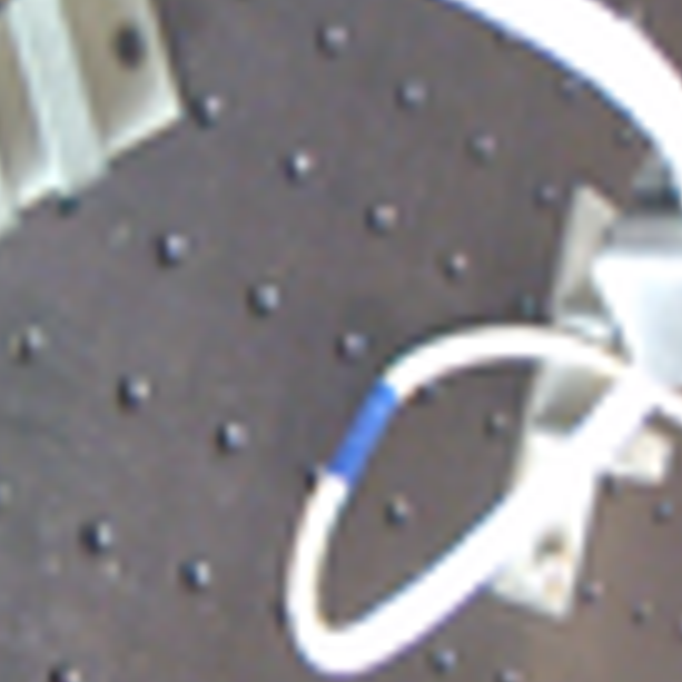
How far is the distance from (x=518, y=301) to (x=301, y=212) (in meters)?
0.071

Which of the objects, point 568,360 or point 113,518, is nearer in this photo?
point 113,518

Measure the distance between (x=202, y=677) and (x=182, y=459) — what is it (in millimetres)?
39

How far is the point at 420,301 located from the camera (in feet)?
0.873

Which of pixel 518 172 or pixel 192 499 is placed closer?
pixel 192 499

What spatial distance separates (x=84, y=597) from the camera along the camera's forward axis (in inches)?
8.78

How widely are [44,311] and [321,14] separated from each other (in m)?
0.084

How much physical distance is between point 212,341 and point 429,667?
0.092 m

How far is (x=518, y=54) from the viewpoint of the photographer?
27.9 cm

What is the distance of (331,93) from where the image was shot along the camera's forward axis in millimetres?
248

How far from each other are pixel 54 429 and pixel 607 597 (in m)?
0.174

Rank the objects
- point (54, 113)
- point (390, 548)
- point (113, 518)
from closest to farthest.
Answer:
point (54, 113) < point (113, 518) < point (390, 548)

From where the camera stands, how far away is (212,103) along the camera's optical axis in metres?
0.234

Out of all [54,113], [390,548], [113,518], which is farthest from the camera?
[390,548]

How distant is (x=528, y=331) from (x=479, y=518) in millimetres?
40

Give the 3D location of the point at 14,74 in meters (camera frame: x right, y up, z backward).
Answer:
(-0.067, 0.040, -0.205)

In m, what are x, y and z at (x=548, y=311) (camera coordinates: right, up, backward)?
(0.058, 0.006, -0.290)

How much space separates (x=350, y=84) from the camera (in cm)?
25.1

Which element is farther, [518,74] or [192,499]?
[518,74]

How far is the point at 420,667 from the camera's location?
10.75 inches

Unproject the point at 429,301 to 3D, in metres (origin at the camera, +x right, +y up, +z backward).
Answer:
(0.023, 0.008, -0.268)

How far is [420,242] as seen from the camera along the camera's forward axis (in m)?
0.265

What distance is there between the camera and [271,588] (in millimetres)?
248
